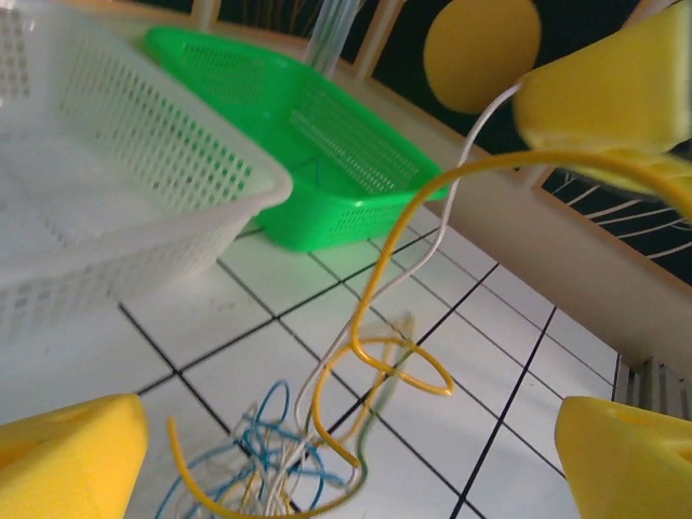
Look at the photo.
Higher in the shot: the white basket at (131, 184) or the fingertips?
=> the white basket at (131, 184)
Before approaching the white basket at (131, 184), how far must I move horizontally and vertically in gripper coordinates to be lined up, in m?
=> 0.209 meters to the left / 0.044 meters down
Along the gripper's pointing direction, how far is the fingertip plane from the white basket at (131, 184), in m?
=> 0.333 meters
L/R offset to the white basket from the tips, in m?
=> 0.209 meters to the left
